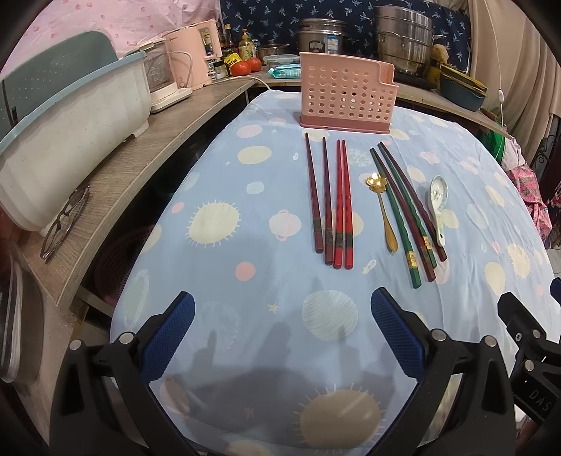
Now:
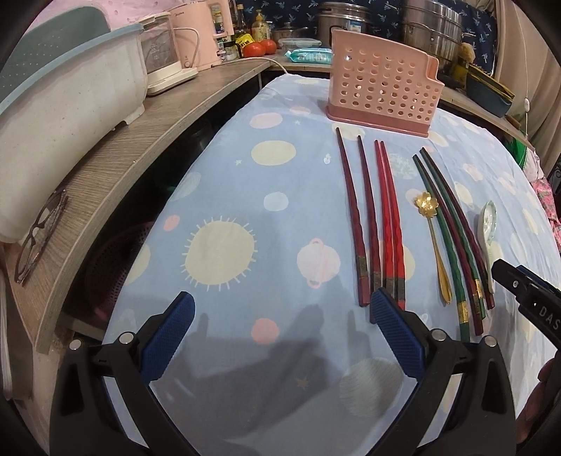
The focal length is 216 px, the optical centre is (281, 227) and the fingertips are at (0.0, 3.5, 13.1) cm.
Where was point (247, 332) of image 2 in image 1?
[232, 272]
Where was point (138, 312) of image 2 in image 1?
[151, 271]
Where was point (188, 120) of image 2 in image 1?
[187, 133]
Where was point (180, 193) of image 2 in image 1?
[183, 188]
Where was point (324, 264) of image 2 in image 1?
[289, 225]
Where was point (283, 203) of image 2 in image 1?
[260, 188]
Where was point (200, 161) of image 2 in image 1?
[197, 165]
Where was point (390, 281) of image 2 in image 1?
[339, 234]
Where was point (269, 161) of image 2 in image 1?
[250, 161]
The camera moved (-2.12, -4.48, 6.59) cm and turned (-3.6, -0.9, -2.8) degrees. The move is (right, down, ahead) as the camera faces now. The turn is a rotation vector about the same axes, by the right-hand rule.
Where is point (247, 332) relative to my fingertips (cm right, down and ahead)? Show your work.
Match in image 1: (232, 272)
Lens distortion: too large to triangulate
Depth by eye: about 13.8 cm
Right of the camera: about -2.4 cm
Down from the camera: about 7.4 cm
From the fingertips = (right, down, depth) - fingertips = (-2.4, 7.4, 13.8) - (0.0, 3.5, 13.1) = (-2.4, 3.9, 0.7) cm
Is that point where the fingertips would close? no
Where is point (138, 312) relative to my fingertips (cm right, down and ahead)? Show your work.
Match in image 1: (151, 271)
Lens distortion: too large to triangulate
Depth by eye: about 14.5 cm
Right of the camera: about -12.3 cm
Down from the camera: about 7.3 cm
From the fingertips = (right, down, depth) - fingertips = (-12.3, 7.3, 14.5) - (0.0, 3.5, 13.1) = (-12.3, 3.8, 1.4) cm
Is that point where the fingertips would close? no
